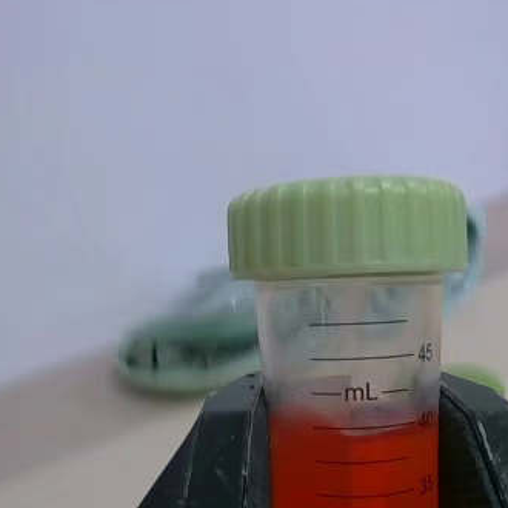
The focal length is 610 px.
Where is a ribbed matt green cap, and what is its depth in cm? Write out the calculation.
Position in the image: (350, 225)
Endpoints: (228, 231), (465, 224)
Apparent size = √((465 − 228)² + (231 − 224)²) = 237 px
Physical size ≈ 3.1 cm
Distance = focal length × physical size / apparent size = 610 × 3.1 / 237 = 8.0 cm
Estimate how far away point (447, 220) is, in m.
0.077
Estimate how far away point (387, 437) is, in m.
0.081
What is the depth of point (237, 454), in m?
0.073
